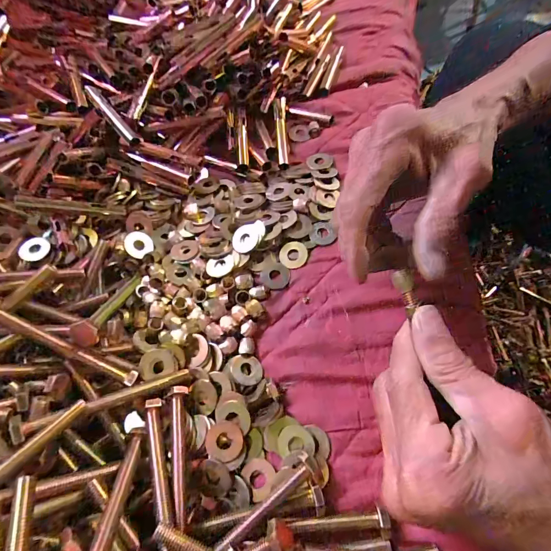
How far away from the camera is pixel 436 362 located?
18.2cm

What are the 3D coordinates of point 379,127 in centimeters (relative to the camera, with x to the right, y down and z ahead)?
(5.8, -8.2, 20.2)

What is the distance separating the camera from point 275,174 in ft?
1.177

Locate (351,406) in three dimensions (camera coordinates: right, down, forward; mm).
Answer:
(52, 90, 249)

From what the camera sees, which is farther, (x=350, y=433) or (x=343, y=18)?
(x=343, y=18)

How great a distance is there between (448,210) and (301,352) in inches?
5.51

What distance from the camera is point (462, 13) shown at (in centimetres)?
118.7

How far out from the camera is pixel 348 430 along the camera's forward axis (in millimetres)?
241

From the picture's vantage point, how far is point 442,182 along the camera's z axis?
0.668ft

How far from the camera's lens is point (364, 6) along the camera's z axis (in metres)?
0.486

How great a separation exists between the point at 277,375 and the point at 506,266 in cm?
65.6

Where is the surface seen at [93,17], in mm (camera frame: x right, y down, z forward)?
(-277, -392, 553)

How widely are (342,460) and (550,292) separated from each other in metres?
0.708

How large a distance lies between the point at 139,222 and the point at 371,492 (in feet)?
0.927

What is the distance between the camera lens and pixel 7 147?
32.9cm

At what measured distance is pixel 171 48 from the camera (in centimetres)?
37.6

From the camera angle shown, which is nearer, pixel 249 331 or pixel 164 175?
pixel 249 331

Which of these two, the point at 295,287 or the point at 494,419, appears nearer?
the point at 494,419

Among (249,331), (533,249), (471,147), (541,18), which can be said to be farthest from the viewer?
(541,18)

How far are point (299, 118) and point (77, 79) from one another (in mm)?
235

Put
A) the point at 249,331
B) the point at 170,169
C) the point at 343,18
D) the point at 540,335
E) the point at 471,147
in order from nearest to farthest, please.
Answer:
the point at 471,147 < the point at 249,331 < the point at 170,169 < the point at 343,18 < the point at 540,335

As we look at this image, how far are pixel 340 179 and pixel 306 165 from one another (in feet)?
0.122

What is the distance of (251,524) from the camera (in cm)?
20.5
